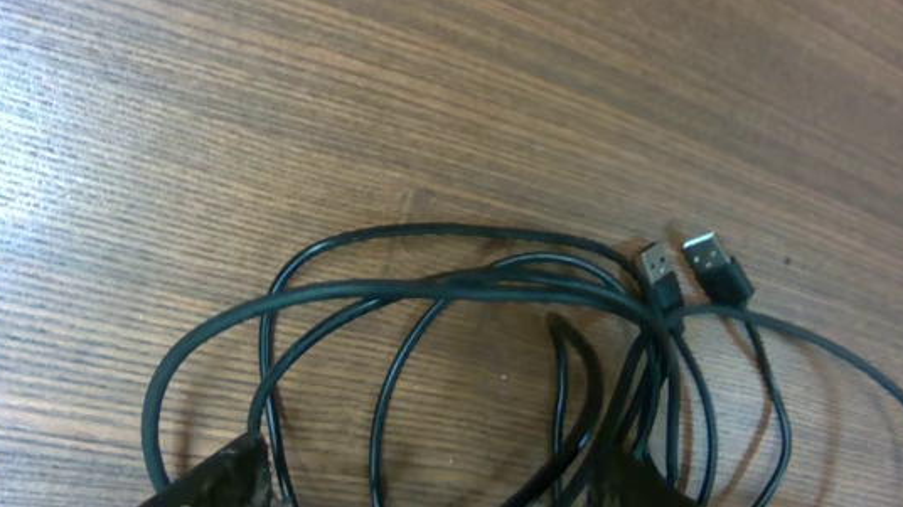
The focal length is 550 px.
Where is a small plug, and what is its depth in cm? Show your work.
Position in the image: (718, 272)
Edges: (695, 237), (741, 306)
Apparent span = √((741 − 695)² + (306 − 237)²) = 83 px
True span ≈ 3.3 cm
Distance from the camera = focal length × true span / apparent span = 550 × 3.3 / 83 = 21.9 cm
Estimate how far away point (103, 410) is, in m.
0.152
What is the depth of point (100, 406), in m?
0.151
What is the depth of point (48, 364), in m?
0.147
